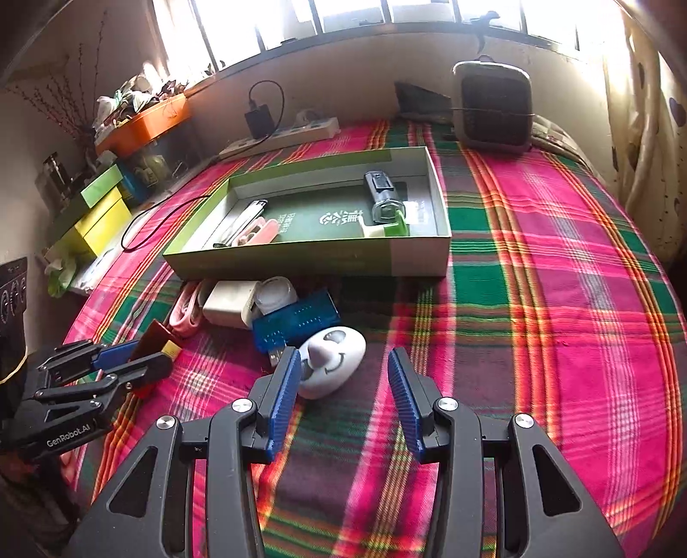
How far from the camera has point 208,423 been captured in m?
0.071

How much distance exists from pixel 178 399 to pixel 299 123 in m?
0.501

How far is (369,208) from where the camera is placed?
235mm

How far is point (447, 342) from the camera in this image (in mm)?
139

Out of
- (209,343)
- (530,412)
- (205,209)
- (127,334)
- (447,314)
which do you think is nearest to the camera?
(530,412)

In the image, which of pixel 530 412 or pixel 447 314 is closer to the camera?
pixel 530 412

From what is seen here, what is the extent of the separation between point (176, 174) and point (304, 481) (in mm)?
696

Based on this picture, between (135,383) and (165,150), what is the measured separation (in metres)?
0.608

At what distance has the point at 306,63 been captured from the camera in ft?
1.295

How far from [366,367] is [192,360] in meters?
0.126

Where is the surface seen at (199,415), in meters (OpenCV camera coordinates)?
(-0.091, 0.081, 0.136)

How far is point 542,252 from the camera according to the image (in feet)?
0.532

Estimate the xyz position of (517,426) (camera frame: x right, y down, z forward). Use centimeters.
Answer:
(5.4, 4.3, 6.0)

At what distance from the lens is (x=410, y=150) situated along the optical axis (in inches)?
9.33

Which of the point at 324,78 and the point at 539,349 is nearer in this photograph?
the point at 539,349

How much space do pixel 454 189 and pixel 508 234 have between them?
82 mm

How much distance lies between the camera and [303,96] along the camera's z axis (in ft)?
1.495

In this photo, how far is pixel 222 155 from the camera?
47.3 centimetres

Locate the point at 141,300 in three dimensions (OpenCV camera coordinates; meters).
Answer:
(-0.222, 0.013, 0.232)

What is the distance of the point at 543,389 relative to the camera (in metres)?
0.104

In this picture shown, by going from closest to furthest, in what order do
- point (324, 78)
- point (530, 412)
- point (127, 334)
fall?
point (530, 412) → point (127, 334) → point (324, 78)

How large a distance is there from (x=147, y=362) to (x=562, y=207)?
38.4 cm

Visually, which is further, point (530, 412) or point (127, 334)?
point (127, 334)
